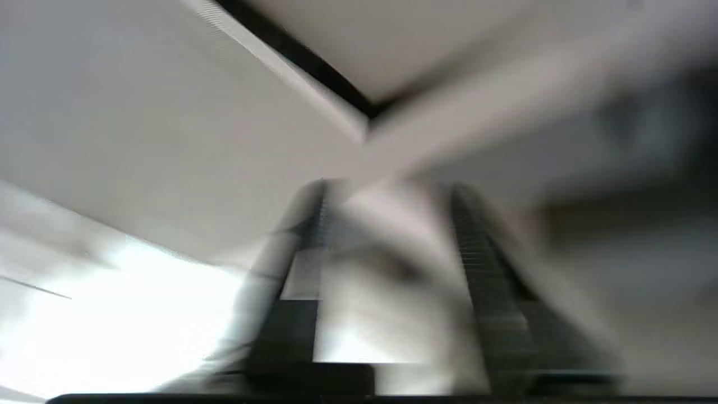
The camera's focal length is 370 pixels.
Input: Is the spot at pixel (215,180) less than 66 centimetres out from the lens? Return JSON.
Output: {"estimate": true}
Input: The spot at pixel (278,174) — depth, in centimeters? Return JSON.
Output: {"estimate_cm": 40.4}
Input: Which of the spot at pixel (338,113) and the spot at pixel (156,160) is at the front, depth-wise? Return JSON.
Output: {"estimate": "spot at pixel (338,113)"}
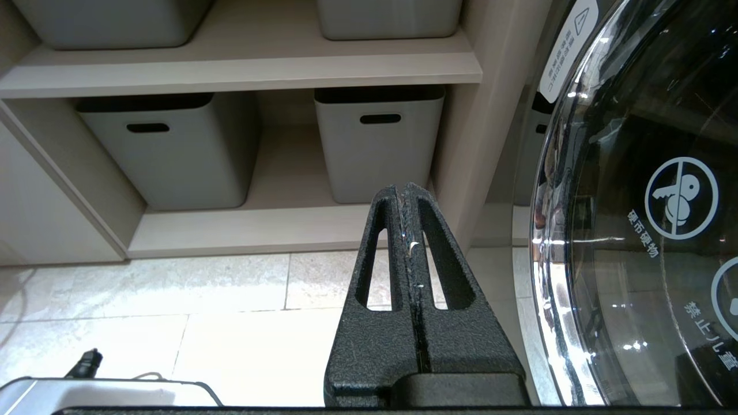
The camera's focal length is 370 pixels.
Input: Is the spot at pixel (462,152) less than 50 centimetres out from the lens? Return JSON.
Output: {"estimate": false}
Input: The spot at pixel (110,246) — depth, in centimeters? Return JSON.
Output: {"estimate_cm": 76.3}
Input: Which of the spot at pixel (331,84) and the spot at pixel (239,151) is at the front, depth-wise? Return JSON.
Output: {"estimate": "spot at pixel (331,84)"}
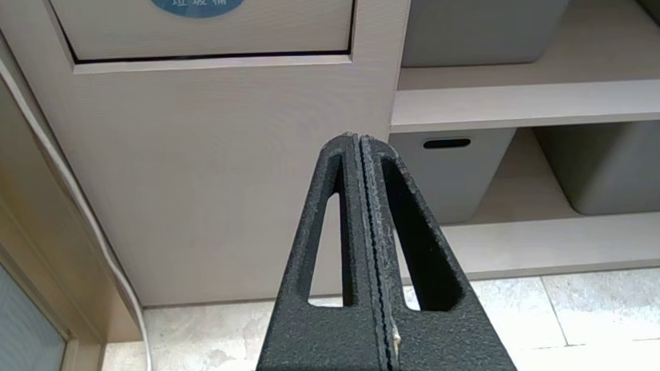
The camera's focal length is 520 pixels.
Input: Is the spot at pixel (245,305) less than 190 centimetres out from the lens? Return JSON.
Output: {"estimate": true}
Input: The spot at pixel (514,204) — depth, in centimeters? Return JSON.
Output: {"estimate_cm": 106.3}
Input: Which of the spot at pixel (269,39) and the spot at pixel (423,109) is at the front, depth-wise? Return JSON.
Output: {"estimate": "spot at pixel (269,39)"}
